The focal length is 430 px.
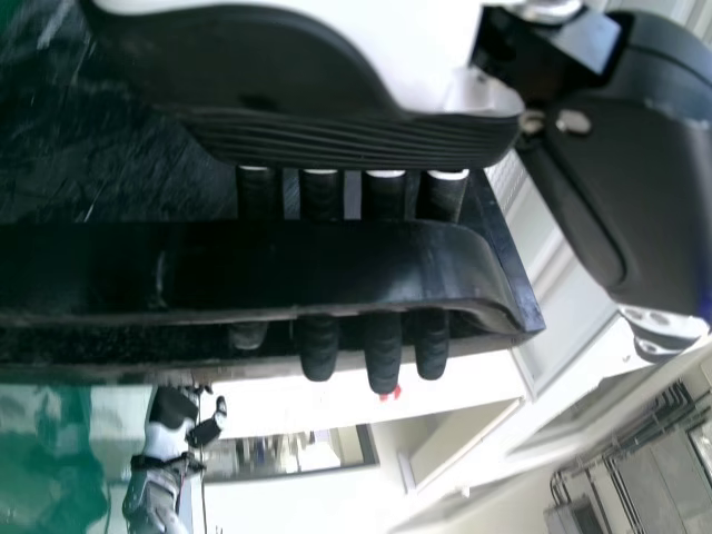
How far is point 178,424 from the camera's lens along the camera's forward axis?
1.630 ft

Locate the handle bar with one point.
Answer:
[257,268]

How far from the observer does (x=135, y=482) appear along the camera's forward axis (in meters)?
0.41

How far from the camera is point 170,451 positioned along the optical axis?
0.45 m

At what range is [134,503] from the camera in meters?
0.39
